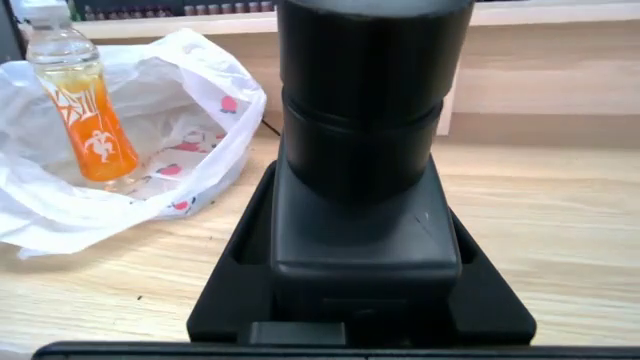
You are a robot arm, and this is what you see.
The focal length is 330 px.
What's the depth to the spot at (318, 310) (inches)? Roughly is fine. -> 3in.
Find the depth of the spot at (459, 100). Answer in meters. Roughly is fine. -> 0.57m.
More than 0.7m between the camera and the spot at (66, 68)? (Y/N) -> N.
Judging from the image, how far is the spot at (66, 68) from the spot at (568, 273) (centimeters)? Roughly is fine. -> 53cm.
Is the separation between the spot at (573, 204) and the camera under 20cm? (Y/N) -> N.
